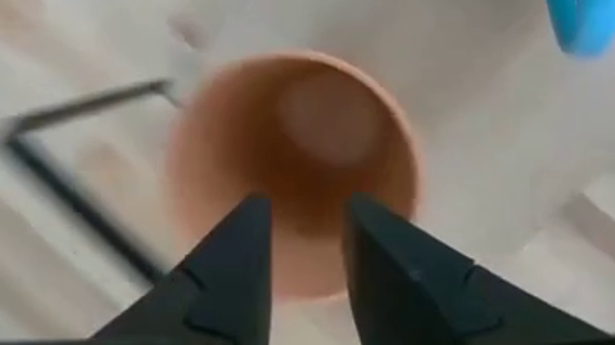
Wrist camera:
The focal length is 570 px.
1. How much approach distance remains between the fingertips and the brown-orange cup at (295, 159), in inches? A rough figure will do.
That'd be 6 inches.
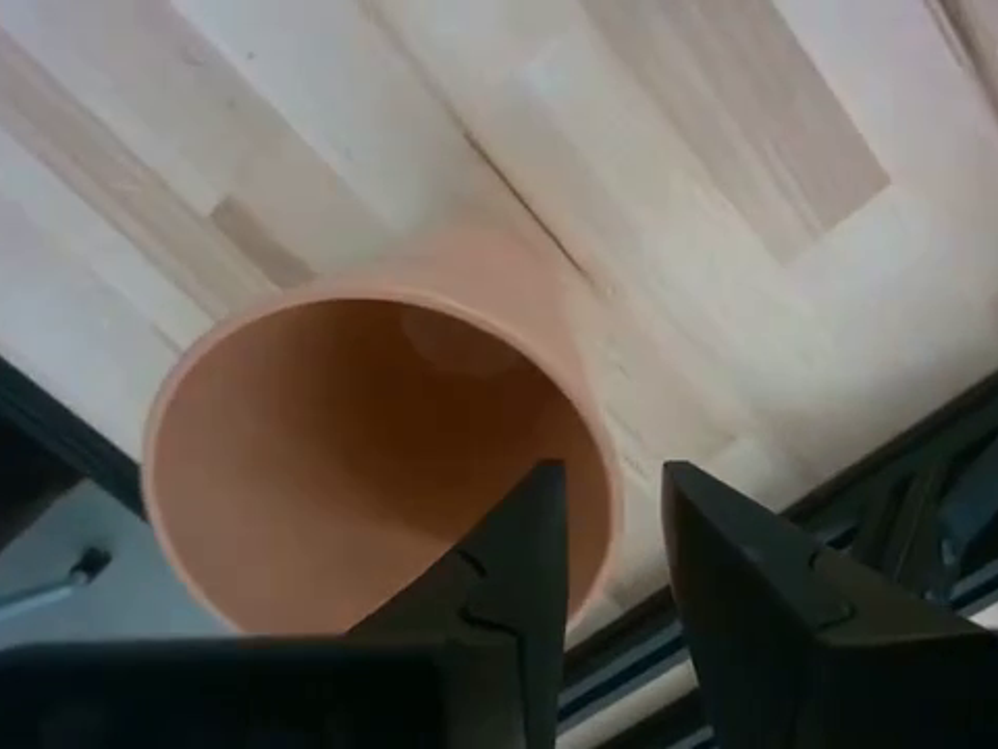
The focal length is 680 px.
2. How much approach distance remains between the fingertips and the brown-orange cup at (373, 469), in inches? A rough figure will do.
That'd be 3 inches.
